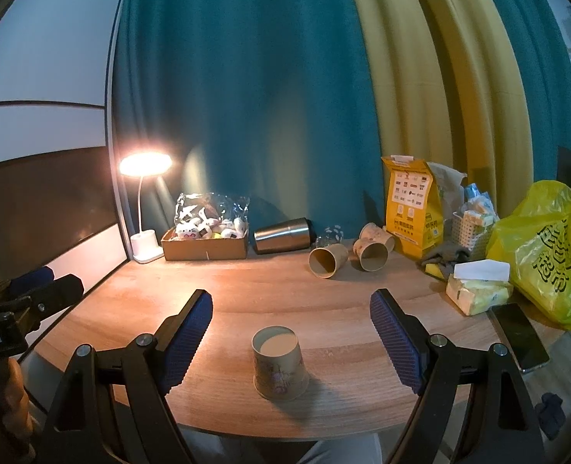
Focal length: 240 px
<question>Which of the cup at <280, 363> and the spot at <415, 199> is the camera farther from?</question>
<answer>the spot at <415, 199></answer>
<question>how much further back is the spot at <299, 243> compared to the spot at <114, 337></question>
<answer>332mm</answer>
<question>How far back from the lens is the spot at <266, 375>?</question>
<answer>238mm</answer>
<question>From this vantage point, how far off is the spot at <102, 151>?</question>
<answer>533mm</answer>
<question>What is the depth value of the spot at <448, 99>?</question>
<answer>540mm</answer>
